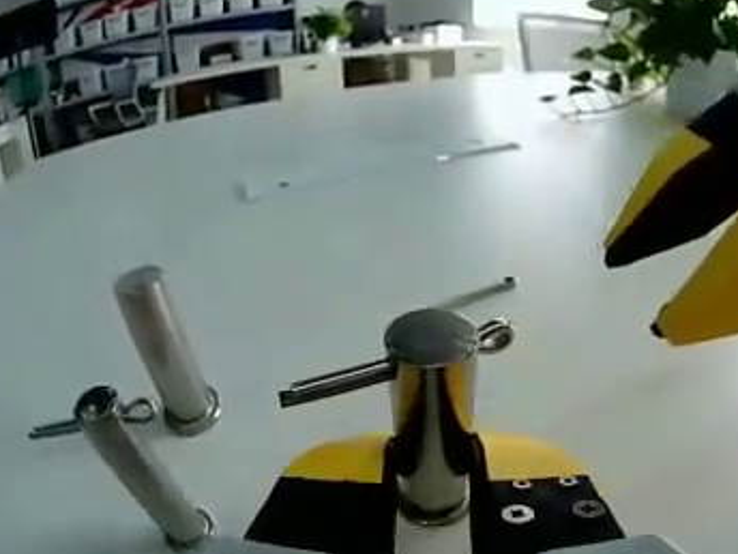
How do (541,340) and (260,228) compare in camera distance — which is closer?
(541,340)

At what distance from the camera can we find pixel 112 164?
587 millimetres

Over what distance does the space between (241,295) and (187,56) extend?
16.435 ft

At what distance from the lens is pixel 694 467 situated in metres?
0.12

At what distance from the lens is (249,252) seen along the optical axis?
11.63 inches

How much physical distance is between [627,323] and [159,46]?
5.22 metres

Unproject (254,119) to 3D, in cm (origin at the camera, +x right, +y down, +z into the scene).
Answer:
(-20.5, -27.0, 74.4)

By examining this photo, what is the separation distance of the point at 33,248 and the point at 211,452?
1.090ft

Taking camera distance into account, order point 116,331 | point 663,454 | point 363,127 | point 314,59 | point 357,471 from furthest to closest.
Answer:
point 314,59 > point 363,127 > point 116,331 > point 663,454 > point 357,471

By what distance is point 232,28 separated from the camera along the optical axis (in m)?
4.28

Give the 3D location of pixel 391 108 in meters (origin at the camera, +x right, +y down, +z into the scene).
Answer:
(0.034, -0.276, 0.711)

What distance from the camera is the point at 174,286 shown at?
26.5cm

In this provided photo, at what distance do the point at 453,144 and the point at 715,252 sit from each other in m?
0.43

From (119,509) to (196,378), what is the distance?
0.06 m

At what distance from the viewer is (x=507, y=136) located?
502 mm

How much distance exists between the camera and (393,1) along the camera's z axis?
4.82 metres

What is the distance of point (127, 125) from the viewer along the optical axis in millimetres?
3898

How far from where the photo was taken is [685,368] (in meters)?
0.16

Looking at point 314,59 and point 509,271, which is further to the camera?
point 314,59

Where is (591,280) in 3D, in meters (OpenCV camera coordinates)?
(0.121, 0.003, 0.228)

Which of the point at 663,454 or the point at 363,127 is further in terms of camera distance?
the point at 363,127

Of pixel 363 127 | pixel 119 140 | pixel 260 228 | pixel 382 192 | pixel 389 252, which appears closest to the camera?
pixel 389 252

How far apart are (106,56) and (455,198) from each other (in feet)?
17.14
